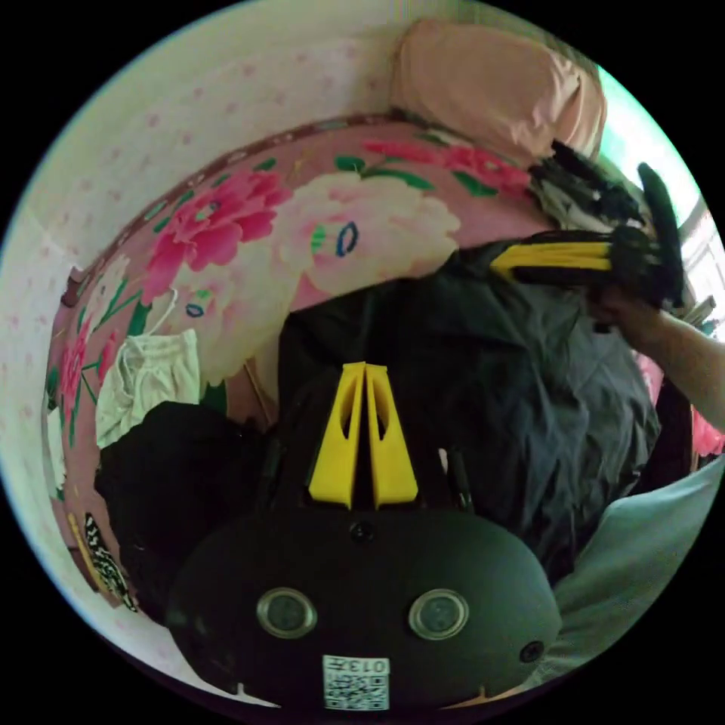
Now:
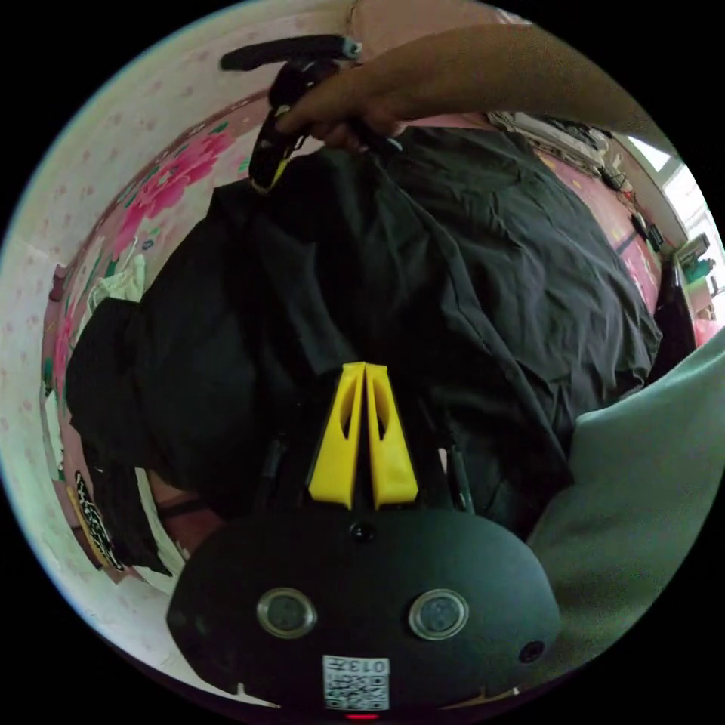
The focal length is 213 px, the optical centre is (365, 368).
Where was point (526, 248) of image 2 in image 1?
[581, 402]
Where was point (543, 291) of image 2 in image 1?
[585, 437]
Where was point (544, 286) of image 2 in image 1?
[586, 432]
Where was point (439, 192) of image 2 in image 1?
[530, 347]
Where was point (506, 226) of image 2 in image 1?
[571, 382]
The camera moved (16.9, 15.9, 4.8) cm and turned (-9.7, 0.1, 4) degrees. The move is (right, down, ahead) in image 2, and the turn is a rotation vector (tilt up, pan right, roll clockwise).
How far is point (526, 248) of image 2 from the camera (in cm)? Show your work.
Same point in image 1: (581, 402)
Lens distortion: too large to triangulate
Depth by eye ≈ 22.3 cm
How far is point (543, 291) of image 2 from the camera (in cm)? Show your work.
Same point in image 1: (585, 437)
Lens distortion: too large to triangulate
Depth by eye ≈ 21.8 cm
